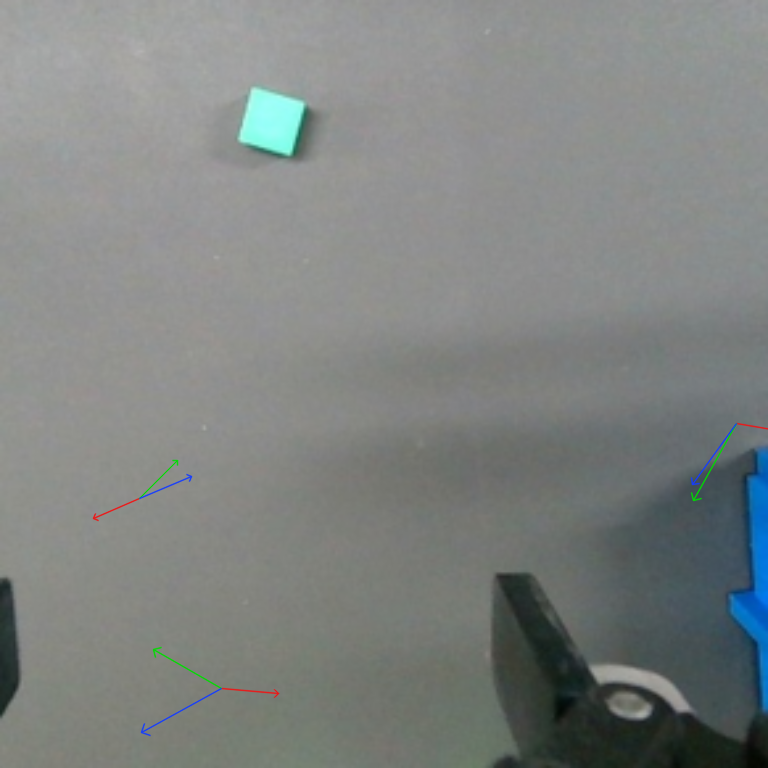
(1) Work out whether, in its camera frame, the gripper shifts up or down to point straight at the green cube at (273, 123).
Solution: up
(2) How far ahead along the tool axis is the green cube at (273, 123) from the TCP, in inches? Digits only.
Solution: 15.4
